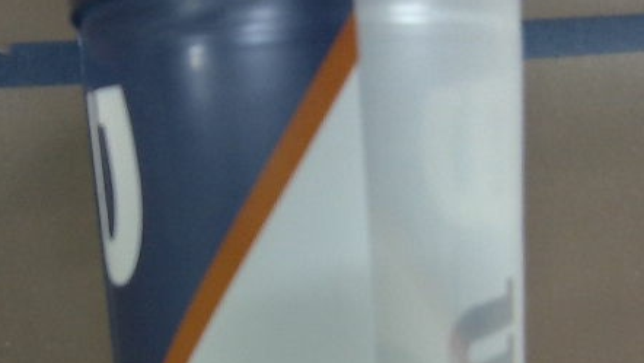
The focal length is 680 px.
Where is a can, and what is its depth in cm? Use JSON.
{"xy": [290, 330], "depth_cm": 9.0}
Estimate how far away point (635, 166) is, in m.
0.179
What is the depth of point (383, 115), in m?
0.088
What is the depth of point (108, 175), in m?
0.099
